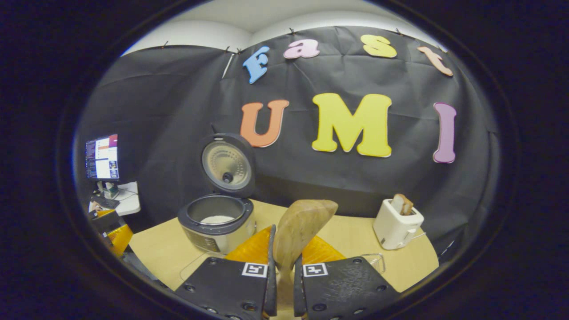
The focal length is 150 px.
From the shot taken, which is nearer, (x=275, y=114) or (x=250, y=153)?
(x=250, y=153)

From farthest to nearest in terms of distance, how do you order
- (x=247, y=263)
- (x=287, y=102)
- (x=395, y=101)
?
(x=287, y=102) → (x=395, y=101) → (x=247, y=263)

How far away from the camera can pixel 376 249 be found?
376 millimetres

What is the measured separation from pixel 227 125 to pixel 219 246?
85.7 centimetres

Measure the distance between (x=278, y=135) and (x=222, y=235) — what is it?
0.60 metres

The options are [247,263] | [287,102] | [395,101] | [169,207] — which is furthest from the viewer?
[169,207]

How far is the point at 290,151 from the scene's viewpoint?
2.336 feet

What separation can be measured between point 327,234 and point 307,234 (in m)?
0.50

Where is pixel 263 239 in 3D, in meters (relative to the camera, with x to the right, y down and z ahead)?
(-0.016, 0.063, 0.111)

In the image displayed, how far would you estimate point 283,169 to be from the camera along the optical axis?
0.74m

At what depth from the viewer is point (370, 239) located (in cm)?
43.9

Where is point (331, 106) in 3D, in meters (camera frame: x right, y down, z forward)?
(0.222, -0.343, 0.575)

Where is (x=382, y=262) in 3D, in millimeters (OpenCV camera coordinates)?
(325, 325, 298)

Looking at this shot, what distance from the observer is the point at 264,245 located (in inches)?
3.97

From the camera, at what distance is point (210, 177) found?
20.42 inches

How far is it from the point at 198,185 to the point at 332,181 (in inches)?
35.28

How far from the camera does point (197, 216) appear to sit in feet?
1.43

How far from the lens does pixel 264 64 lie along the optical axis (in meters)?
0.72

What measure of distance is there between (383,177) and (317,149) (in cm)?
33.6

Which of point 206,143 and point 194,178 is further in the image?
point 194,178

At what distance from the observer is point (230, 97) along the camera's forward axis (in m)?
0.86

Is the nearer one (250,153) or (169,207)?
(250,153)

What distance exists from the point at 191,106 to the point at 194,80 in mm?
267
